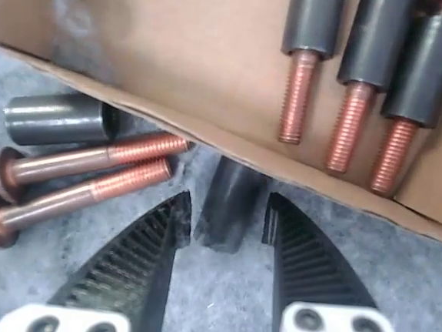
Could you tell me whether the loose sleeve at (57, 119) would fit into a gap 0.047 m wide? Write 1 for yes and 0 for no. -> 1
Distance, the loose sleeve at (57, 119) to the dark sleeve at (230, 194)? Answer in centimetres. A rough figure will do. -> 7
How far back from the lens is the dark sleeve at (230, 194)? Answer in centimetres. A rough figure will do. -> 13
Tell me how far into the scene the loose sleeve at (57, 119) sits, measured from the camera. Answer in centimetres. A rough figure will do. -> 13
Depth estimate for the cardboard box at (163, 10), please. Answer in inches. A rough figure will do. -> 5
